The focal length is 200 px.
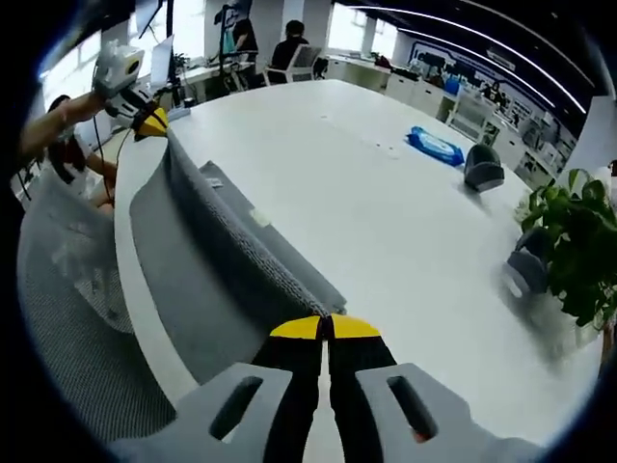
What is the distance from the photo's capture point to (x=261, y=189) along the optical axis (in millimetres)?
319

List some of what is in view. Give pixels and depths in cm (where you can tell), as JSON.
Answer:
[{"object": "blue packet", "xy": [436, 147], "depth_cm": 46.8}, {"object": "towel", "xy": [231, 251]}, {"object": "grey mesh chair", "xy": [67, 289]}, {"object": "potted plant", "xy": [574, 241]}]

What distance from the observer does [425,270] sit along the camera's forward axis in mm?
250

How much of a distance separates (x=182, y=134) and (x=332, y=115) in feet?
1.484

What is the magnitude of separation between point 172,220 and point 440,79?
370.7cm

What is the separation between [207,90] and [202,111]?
2256 mm

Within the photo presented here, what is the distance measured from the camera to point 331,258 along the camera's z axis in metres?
0.252

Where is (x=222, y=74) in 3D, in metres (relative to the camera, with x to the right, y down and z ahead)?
(-0.947, -1.463, 1.417)

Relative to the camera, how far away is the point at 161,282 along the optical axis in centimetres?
19.1

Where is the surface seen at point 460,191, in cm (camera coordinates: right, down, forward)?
(32.7, -7.7, 38.6)

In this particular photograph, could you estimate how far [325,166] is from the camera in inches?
14.77

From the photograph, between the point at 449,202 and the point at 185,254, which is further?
the point at 449,202

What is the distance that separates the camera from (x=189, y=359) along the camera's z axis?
0.144 meters

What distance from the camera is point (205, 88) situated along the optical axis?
77.39 inches

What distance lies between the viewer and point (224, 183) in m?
0.318

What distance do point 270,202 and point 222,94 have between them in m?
2.325

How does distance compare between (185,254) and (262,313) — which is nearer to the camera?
(262,313)

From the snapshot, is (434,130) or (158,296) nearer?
(158,296)
